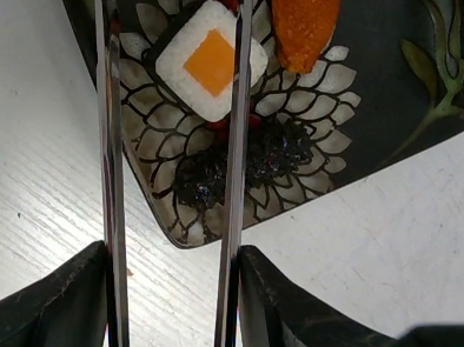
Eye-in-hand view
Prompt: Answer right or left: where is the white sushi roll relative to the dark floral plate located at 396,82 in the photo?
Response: Left.

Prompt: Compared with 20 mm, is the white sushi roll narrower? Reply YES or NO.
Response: NO.

